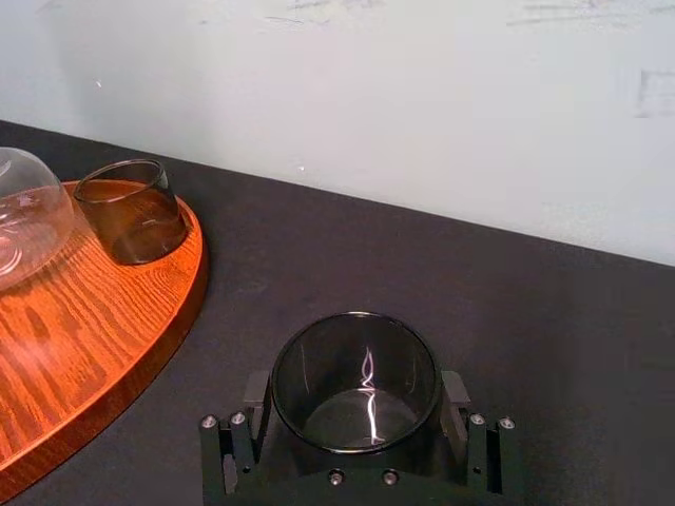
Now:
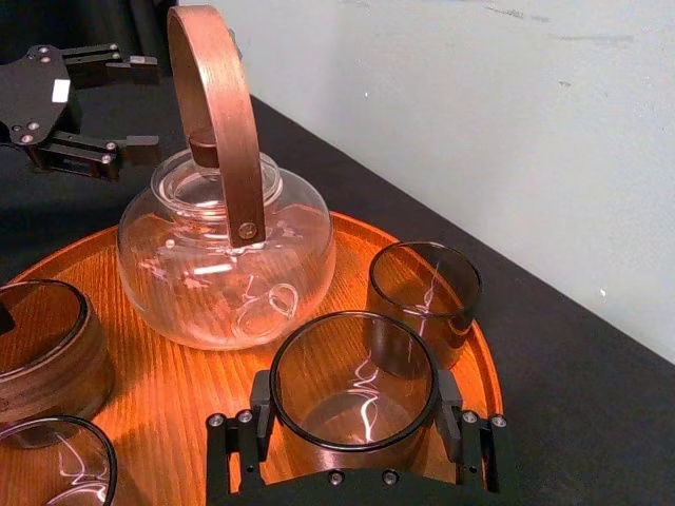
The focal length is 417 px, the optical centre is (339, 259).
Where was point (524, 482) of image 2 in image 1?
[232, 297]
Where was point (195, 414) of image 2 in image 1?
out of view
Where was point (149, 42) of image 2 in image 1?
out of view
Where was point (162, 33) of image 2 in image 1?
out of view
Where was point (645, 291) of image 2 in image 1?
[320, 156]
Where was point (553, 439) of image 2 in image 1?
[257, 267]
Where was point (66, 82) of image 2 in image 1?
out of view
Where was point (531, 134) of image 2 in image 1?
[208, 70]
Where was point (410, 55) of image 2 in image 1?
[109, 39]
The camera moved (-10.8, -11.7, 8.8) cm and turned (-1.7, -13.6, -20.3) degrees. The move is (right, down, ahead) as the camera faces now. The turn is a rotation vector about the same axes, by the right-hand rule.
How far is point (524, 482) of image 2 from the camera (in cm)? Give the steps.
In image 1: (232, 297)
Lens distortion: small
Corrected for the turn = (232, 297) rotated by (1.7, 13.6, 20.3) degrees = (327, 263)
Parallax in y = 263 - 482 = -219 px
Pixels from centre = 263 - 259 = 4 px
Depth = (focal length * move down - pixels from centre * move ahead) / parallax = (417 * (-11.7) - 4 * 8.8) / (-219) = (-4878.9 - 35.2) / (-219) = -4914.1 / (-219) = 22.4 cm
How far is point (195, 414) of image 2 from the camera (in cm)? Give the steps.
In image 1: out of view, so can't triangulate
Estimated depth ~ 23.7 cm
